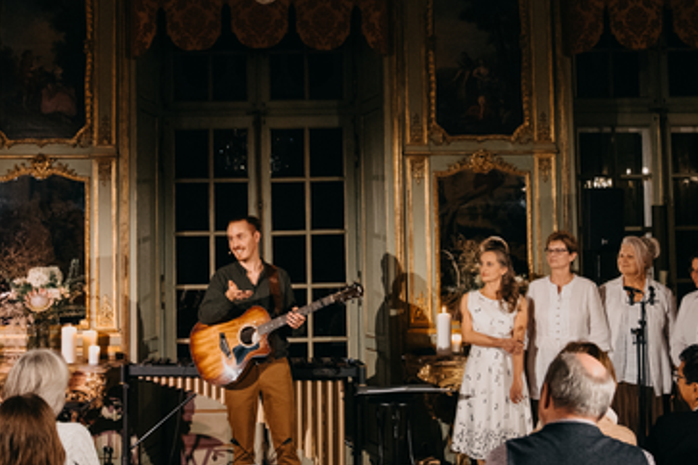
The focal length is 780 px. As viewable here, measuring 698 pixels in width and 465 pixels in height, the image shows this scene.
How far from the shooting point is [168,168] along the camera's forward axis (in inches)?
270

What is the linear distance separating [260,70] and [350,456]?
349 centimetres

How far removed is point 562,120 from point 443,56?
1108mm

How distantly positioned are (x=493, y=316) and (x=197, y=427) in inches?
110

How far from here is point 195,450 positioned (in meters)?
6.49

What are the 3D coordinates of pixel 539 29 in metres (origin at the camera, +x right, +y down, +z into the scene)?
(1.56, -1.66, 6.68)

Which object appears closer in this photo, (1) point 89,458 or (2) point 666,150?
(1) point 89,458

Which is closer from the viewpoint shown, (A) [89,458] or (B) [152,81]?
(A) [89,458]

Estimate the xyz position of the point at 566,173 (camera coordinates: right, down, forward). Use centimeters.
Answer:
(177, -47, 658)

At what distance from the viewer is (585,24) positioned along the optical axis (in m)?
6.67

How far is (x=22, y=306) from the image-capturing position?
5.82 meters

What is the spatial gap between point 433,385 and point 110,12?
3.94 metres

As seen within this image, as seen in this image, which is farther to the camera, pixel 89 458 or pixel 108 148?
pixel 108 148

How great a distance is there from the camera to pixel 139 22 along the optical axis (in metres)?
6.29

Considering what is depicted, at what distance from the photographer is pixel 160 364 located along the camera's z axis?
5.36 m

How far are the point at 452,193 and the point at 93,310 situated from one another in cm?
308

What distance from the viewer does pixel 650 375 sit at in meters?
5.60

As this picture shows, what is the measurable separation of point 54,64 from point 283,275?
9.27ft

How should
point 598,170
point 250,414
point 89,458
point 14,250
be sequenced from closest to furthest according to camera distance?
1. point 89,458
2. point 250,414
3. point 14,250
4. point 598,170

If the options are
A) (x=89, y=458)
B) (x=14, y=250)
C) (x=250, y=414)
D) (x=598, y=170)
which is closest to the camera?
(x=89, y=458)

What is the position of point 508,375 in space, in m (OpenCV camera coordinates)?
(1.07, 0.97, 5.34)

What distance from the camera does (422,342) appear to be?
631 cm

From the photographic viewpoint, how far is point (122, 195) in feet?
20.5
